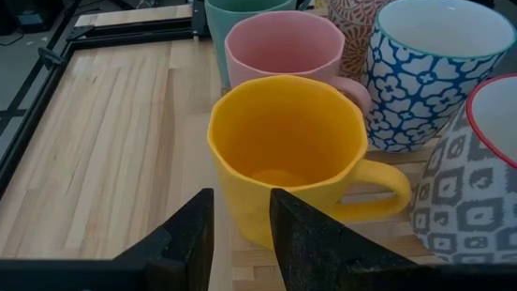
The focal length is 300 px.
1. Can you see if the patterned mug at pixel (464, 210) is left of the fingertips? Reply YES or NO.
NO
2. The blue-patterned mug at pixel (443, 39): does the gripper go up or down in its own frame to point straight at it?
up
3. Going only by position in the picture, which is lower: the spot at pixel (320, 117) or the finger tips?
the finger tips
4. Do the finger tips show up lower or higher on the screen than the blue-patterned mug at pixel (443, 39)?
lower
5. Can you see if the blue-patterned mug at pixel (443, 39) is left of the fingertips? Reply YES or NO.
NO
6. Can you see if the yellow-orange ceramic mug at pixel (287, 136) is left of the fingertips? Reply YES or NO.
NO
